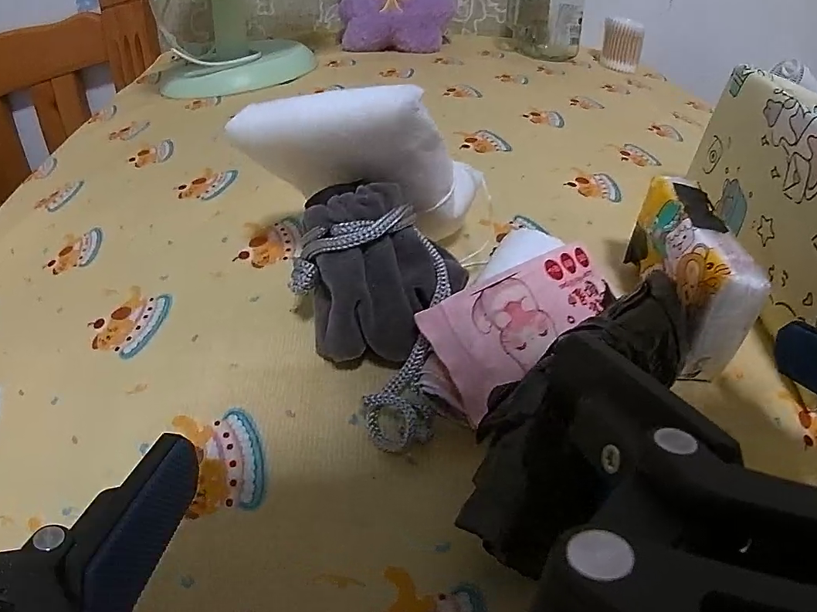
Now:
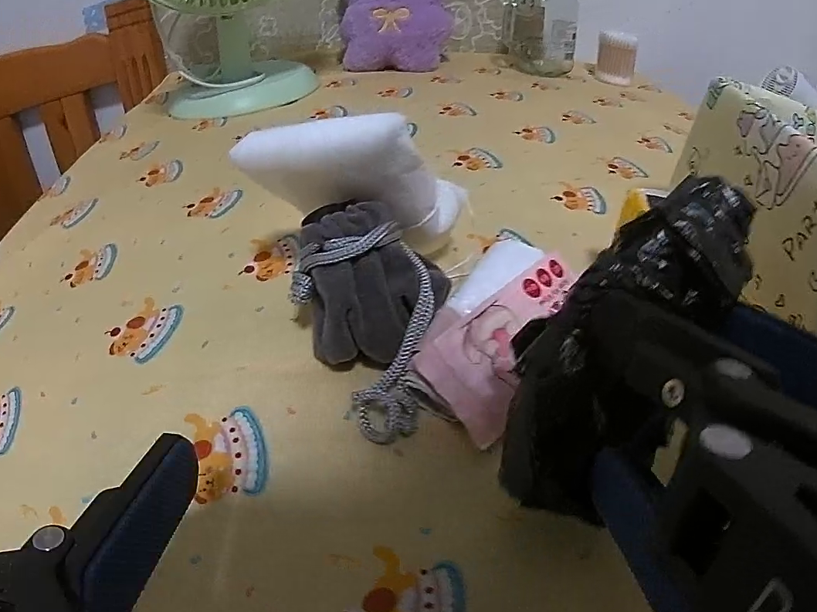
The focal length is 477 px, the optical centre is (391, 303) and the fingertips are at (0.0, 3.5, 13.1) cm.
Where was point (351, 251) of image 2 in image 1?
[362, 238]
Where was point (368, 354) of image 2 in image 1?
[377, 351]
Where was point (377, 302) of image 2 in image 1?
[390, 293]
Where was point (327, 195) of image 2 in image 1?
[333, 175]
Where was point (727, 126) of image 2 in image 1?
[752, 115]
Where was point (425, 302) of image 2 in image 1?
[442, 295]
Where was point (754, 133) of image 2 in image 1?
[782, 124]
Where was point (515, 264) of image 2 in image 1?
[535, 252]
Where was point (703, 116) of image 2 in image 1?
[726, 104]
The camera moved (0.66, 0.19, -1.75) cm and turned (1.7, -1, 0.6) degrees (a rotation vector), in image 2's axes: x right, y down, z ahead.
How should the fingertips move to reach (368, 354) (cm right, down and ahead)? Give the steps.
Match in image 1: (377, 351)
Lens distortion: small
Without the rotation = (377, 351) rotated by (-1.7, 1, -0.6) degrees = (386, 365)
Shift in x = 386 - 368 = 18 px
Pixels from centre = 386 - 391 = -5 px
Depth = (focal length * move right - pixels from centre * move ahead) / shift = (477 * 0.66 - (-5) * (-1.75)) / 18 = (314.82 - 8.75) / 18 = 306.07 / 18 = 17.0 cm
Right of the camera = (x - centre x) * depth / focal length = (368 - 391) * 17.0 / 477 = -0.8 cm
Down from the camera = (y - centre y) * depth / focal length = (354 - 303) * 17.0 / 477 = 1.8 cm
Offset = (right, down, depth) - fingertips = (-0.8, 1.8, 17.0) - (0.0, 3.5, 13.1) = (-0.8, -1.7, 3.9) cm
Between the fingers? no
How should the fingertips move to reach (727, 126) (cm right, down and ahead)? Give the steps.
Match in image 1: (752, 115)
Lens distortion: too large to triangulate
Depth ≈ 18.8 cm
Right of the camera ≈ 17.3 cm
Down from the camera ≈ -9.1 cm
Offset = (right, down, depth) - fingertips = (17.3, -9.1, 18.8) - (0.0, 3.5, 13.1) = (17.3, -12.6, 5.7) cm
Between the fingers? no
